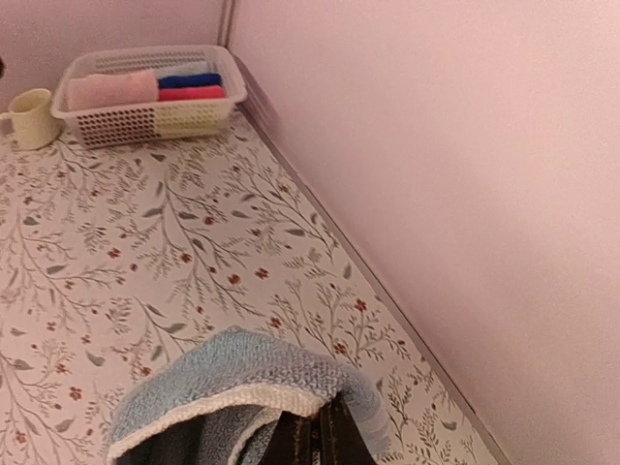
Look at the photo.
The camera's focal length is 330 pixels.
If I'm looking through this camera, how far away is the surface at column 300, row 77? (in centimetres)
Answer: ~52.2 centimetres
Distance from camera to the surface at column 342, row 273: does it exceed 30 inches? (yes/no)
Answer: no
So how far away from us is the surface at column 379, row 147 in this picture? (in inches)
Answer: ~17.0 inches
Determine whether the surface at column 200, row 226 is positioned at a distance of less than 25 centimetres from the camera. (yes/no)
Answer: no
